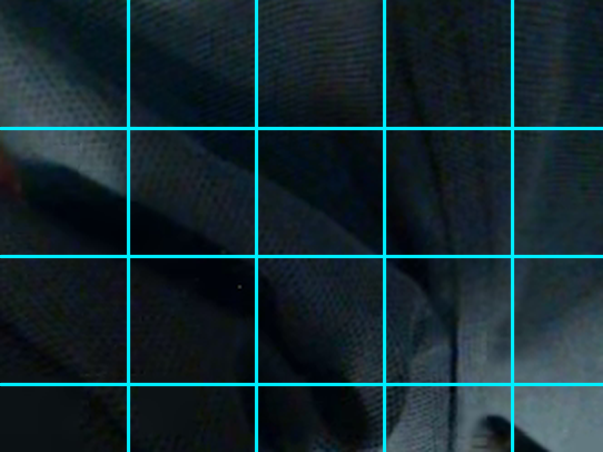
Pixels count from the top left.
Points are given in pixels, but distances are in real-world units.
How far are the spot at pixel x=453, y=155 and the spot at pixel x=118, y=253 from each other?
roughly 4.9 cm
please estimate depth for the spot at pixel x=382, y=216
roughly 9.1 cm
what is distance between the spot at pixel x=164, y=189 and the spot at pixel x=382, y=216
roughly 3.4 cm
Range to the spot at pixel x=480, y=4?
roughly 7.5 cm
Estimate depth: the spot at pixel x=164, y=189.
roughly 7.4 cm
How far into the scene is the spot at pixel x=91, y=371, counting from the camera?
roughly 6.9 cm
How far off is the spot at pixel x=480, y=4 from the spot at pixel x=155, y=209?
roughly 4.9 cm
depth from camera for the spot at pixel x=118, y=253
roughly 8.1 cm
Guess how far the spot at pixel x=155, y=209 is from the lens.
roughly 7.6 cm
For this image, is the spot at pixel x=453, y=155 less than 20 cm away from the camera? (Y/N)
Y
